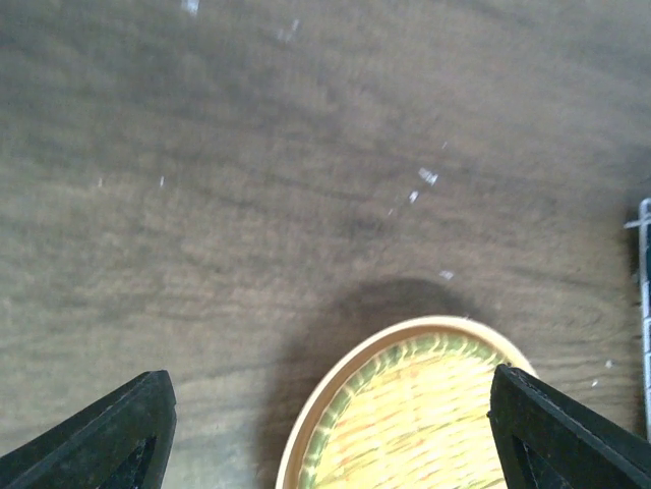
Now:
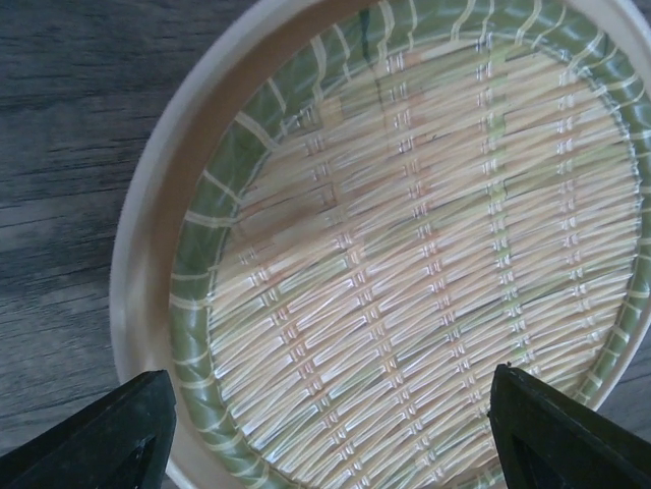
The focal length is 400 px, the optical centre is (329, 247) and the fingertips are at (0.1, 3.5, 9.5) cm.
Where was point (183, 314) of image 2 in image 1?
[308, 475]
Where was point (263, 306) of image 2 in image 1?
[338, 475]
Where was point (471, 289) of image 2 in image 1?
[442, 479]
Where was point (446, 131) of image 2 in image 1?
[427, 391]
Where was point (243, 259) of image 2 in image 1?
[333, 449]
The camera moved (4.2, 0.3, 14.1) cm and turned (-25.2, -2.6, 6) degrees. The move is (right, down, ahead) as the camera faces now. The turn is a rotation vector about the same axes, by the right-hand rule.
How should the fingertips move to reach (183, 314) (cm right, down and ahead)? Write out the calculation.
In image 1: (308, 475)
Lens distortion: small
Without the rotation = (308, 475) rotated by (25.2, 2.6, -6) degrees = (340, 278)
Shift in x = 340 - 183 = 157 px
Pixels from centre = 340 - 329 = 11 px
Depth = (focal length × move right - pixels from centre × move ahead) / shift = (400 × 4.2 - 11 × 14.1) / 157 = (1680 - 155.1) / 157 = 1524.9 / 157 = 9.7 cm
Right of the camera = (x - centre x) × depth / focal length = (183 - 329) × 9.7 / 400 = -3.5 cm
Down from the camera = (y - centre y) × depth / focal length = (314 - 247) × 9.7 / 400 = 1.6 cm
From the fingertips = (right, down, depth) - fingertips = (-3.5, 1.6, 9.7) - (0.1, 3.5, 9.5) = (-3.6, -1.9, 0.2) cm
Between the fingers? maybe
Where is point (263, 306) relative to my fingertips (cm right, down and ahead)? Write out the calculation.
In image 1: (338, 475)
Lens distortion: small
Without the rotation = (338, 475) rotated by (25.2, 2.6, -6) degrees = (366, 276)
Shift in x = 366 - 263 = 103 px
Pixels from centre = 366 - 329 = 37 px
Depth = (focal length × move right - pixels from centre × move ahead) / shift = (400 × 4.2 - 37 × 14.1) / 103 = (1680 - 521.7) / 103 = 1158.3 / 103 = 11.2 cm
Right of the camera = (x - centre x) × depth / focal length = (263 - 329) × 11.2 / 400 = -1.8 cm
Down from the camera = (y - centre y) × depth / focal length = (306 - 247) × 11.2 / 400 = 1.7 cm
From the fingertips = (right, down, depth) - fingertips = (-1.8, 1.7, 11.2) - (0.1, 3.5, 9.5) = (-1.9, -1.8, 1.7) cm
Between the fingers? no
